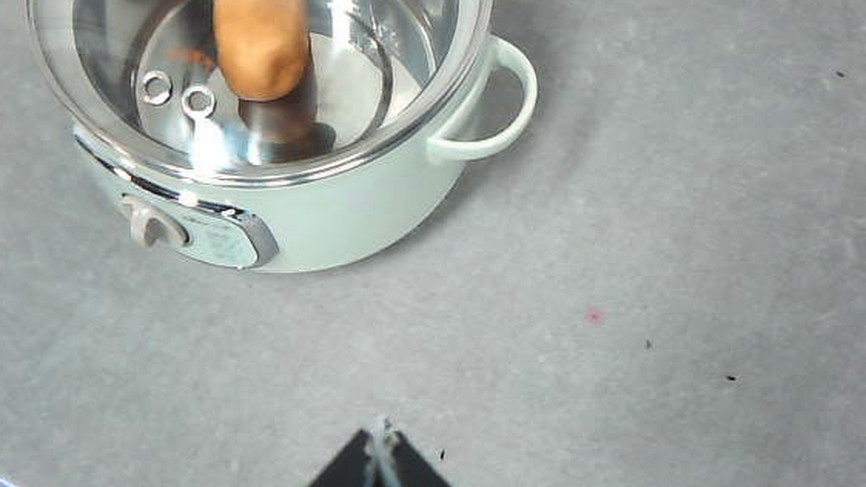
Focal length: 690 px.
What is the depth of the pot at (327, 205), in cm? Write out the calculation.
Real size ≈ 23.4 cm
Edge pixels: (67, 108), (535, 108)
Size in the image = 535 - 67 = 468 px
Distance = focal length * real size / size in the image = 690 * 23.4 / 468 = 34.5 cm
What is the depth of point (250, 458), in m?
0.424
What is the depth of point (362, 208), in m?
0.371
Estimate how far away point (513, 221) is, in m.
0.468
